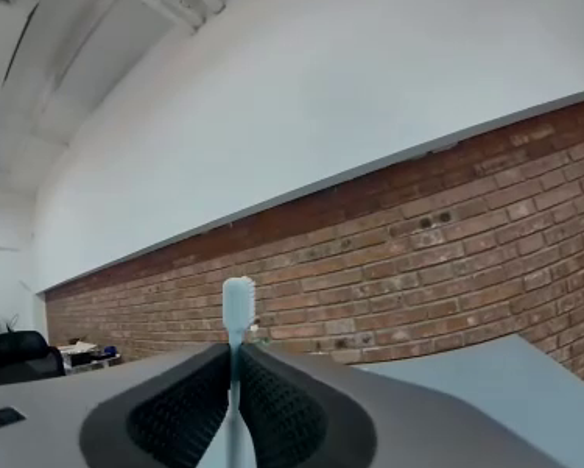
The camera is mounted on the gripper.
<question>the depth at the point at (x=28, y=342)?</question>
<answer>78.1 centimetres</answer>
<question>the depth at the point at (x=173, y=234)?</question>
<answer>107.5 centimetres</answer>
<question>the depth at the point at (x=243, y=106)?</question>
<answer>98.1 centimetres</answer>
